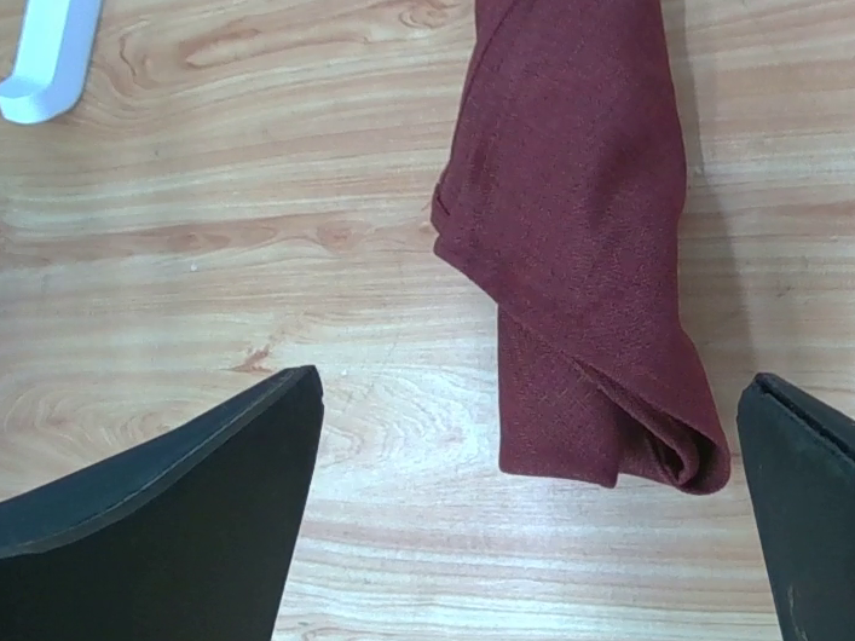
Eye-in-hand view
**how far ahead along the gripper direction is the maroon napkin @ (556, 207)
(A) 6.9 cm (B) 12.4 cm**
(B) 12.4 cm

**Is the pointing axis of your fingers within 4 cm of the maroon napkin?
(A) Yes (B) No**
(B) No

